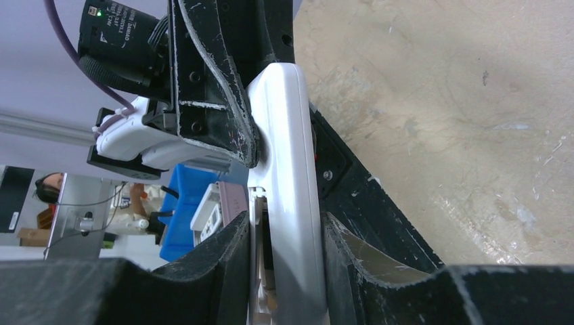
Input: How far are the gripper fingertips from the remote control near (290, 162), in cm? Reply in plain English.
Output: The remote control near (290, 162) sits 3.9 cm from the gripper's fingertips.
